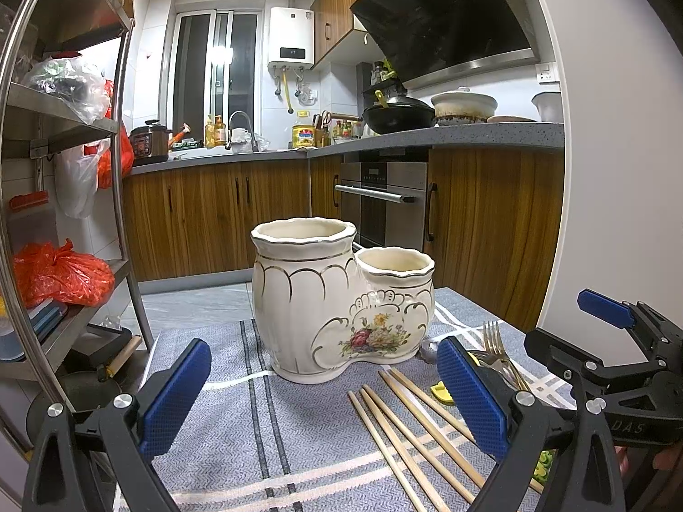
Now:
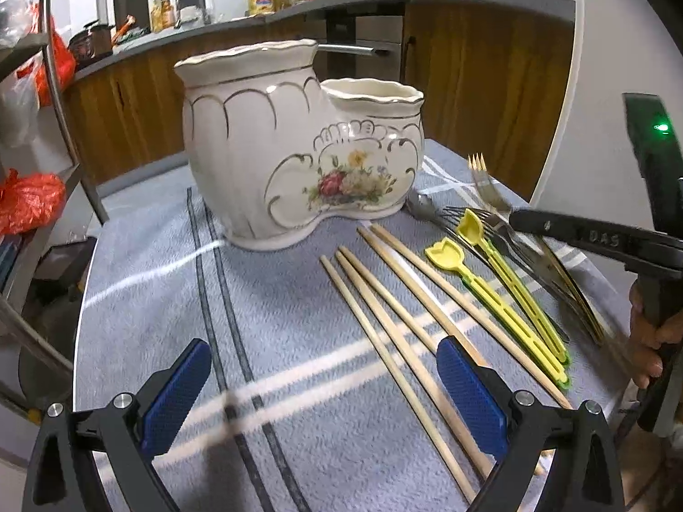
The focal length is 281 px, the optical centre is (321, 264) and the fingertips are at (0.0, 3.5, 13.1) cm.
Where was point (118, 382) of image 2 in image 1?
[175, 458]
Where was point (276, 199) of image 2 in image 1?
[319, 348]
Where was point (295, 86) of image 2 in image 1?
[339, 268]
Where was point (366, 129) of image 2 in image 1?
[389, 297]
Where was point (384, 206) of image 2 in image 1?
[400, 353]
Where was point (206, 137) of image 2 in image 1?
[272, 297]
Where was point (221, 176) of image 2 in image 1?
[280, 326]
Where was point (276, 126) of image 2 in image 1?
[325, 298]
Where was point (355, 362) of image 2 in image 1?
[368, 466]
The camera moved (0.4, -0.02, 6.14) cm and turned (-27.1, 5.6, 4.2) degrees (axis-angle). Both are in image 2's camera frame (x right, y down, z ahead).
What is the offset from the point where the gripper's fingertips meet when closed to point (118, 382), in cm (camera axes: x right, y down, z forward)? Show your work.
In image 1: (175, 458)
Lens distortion: too large to triangulate
Depth by eye ≈ 12.0 cm
Right of the camera ≈ -11.8 cm
Down from the camera ≈ 6.9 cm
From the fingertips = (right, down, depth) - fingertips = (-11.8, 6.9, 12.0) - (0.0, 3.5, 13.1) = (-11.8, 3.4, -1.1) cm
Between the fingers? no
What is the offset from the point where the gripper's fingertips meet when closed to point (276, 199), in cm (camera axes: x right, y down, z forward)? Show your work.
In image 1: (319, 348)
Lens distortion: too large to triangulate
Depth by eye ≈ 15.6 cm
Right of the camera = (x - centre x) * depth / focal length = (276 - 321) * 15.6 / 281 = -2.5 cm
Down from the camera = (y - centre y) * depth / focal length = (199 - 264) * 15.6 / 281 = -3.6 cm
From the fingertips = (right, down, depth) - fingertips = (-2.5, -3.6, 15.6) - (0.0, 3.5, 13.1) = (-2.5, -7.1, 2.5) cm
Between the fingers? no
